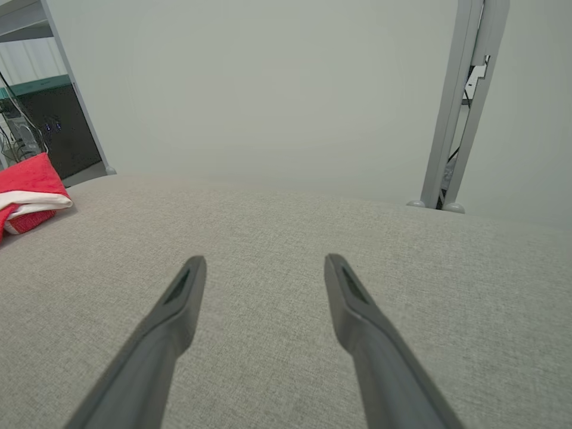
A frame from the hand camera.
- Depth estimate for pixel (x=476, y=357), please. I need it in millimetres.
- Depth: 183 mm.
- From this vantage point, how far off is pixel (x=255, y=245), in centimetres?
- Pixel (x=255, y=245) sits about 29 cm away.
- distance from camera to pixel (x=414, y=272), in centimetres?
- That's 25 cm.
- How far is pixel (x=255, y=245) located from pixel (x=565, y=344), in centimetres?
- 23 cm or so.
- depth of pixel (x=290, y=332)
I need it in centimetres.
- 20 cm.
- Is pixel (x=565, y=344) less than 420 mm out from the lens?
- yes
